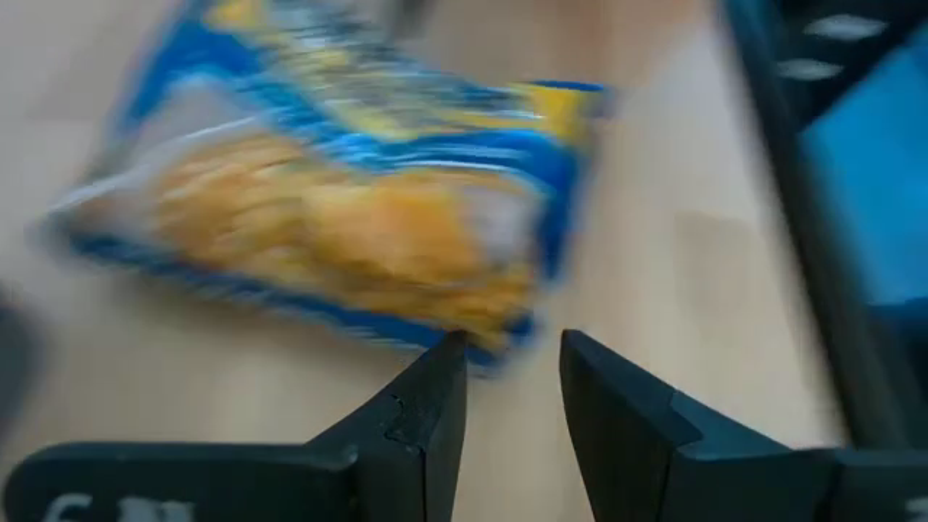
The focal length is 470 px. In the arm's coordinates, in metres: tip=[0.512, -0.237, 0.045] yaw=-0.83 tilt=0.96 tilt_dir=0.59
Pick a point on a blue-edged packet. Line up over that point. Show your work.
Blue-edged packet: pixel (324, 181)
Going straight down, the gripper lands at: (478, 396)
Error right in the image ≈ -0.049 m
Error up in the image ≈ 0.042 m
Image right, in the arm's axes = (cos(yaw), sin(yaw)) = (cos(-0.83), sin(-0.83)) = (0.675, -0.738)
Image up, in the arm's axes = (-sin(yaw), cos(yaw)) = (0.738, 0.675)
Move = error right · image right + error up · image up = -0.049 · (0.675, -0.738) + 0.042 · (0.738, 0.675) = (-0.002, 0.065) m
Target = tip + move = (0.512, -0.237) + (-0.002, 0.065) = (0.510, -0.172) m
Length of the move = √((-0.002)² + 0.065²) = 0.065 m
Lined up already (within 0.02 m)? 0.065 ≥ 0.02, so no
